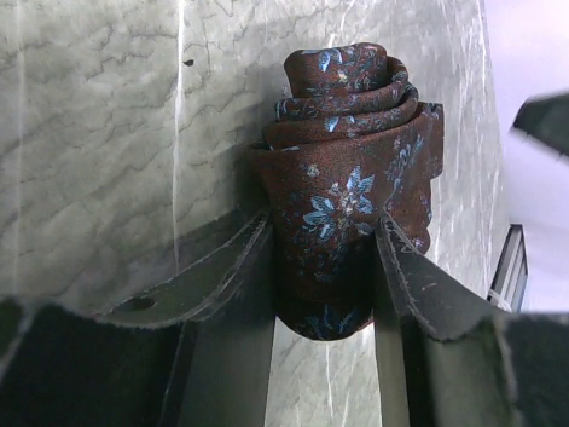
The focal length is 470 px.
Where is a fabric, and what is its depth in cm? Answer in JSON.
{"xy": [352, 148], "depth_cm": 12.0}
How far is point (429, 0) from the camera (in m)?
0.325
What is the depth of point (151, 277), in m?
0.119
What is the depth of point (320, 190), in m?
0.119
